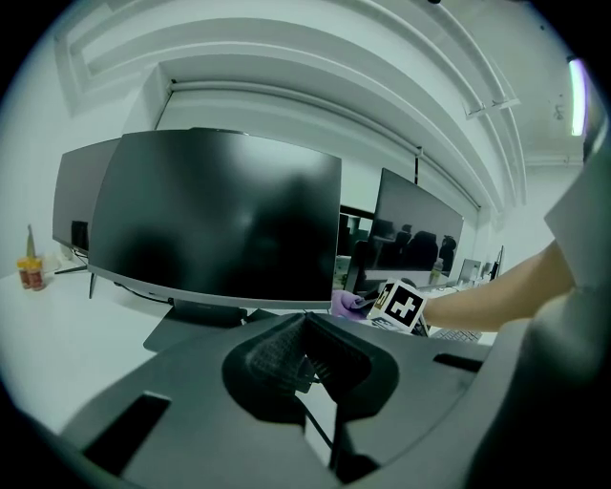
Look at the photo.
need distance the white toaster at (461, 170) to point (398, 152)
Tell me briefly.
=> This image doesn't seem to have a white toaster in it.
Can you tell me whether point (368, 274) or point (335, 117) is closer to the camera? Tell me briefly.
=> Weighing point (368, 274) against point (335, 117) for camera distance, the nearer is point (368, 274).
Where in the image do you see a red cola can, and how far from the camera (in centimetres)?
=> I can't answer that: there isn't a red cola can in the photo.
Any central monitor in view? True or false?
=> true
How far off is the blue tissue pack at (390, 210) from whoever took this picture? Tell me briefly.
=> The camera can't see the blue tissue pack from here.
